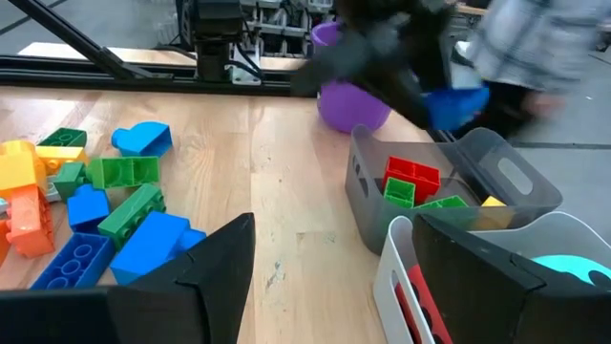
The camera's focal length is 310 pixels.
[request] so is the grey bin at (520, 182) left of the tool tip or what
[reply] no
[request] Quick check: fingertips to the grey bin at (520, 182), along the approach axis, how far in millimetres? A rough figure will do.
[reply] Counting only the direction the gripper points, the grey bin at (520, 182) is ahead of the jaw tips by 228 mm.
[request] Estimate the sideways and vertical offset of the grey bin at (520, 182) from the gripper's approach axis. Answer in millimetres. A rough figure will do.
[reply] The in-plane displacement from the gripper axis to the grey bin at (520, 182) amounts to 231 mm right and 75 mm down.
